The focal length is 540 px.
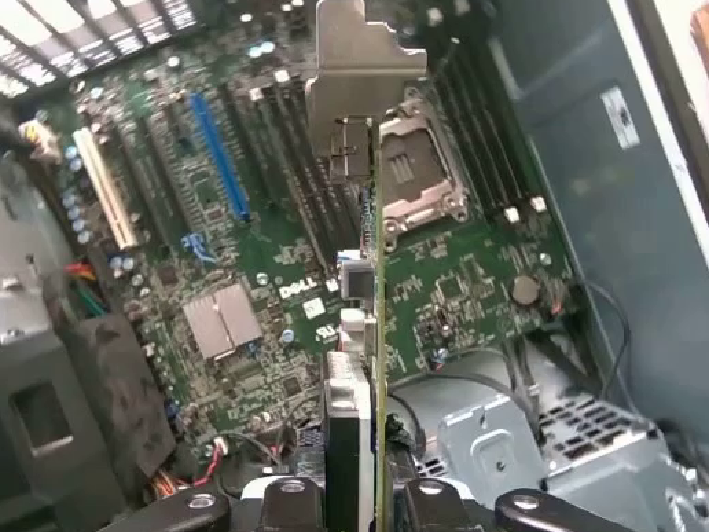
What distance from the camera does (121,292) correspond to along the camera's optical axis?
0.371m

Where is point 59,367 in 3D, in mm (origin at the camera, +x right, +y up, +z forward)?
(-144, -50, 254)

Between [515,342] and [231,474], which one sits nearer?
[231,474]

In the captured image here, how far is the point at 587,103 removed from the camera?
31.4 cm

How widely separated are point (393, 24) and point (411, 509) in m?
0.363

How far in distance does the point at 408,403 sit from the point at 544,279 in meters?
0.134

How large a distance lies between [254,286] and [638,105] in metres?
0.254

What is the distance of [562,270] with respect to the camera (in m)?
0.401

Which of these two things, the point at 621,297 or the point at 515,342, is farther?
the point at 515,342

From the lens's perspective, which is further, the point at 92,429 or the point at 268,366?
the point at 268,366

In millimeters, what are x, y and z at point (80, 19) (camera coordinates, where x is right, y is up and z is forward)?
(-160, 144, 310)

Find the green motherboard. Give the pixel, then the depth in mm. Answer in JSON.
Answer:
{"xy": [463, 290], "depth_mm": 395}

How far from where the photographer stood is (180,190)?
37.7 centimetres

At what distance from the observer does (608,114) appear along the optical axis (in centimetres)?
30.0

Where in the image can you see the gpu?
(363, 290)

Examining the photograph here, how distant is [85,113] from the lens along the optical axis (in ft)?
1.216

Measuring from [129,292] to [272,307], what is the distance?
0.333 ft

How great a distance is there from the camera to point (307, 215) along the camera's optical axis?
1.254 feet

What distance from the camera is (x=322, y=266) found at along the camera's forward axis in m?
0.383
